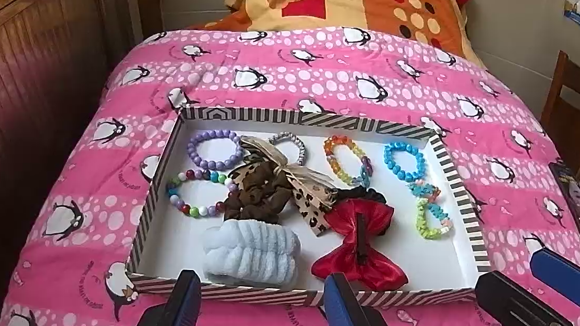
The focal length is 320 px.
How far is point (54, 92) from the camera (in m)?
0.474
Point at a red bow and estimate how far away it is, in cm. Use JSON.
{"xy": [356, 219], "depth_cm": 28.7}
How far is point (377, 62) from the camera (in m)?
0.498
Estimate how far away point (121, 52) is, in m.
0.679
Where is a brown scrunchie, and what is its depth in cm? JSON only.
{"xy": [263, 193], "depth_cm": 31.5}
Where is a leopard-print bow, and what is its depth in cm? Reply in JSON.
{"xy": [315, 191], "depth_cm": 29.8}
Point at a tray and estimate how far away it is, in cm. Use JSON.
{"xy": [443, 269], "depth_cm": 28.8}
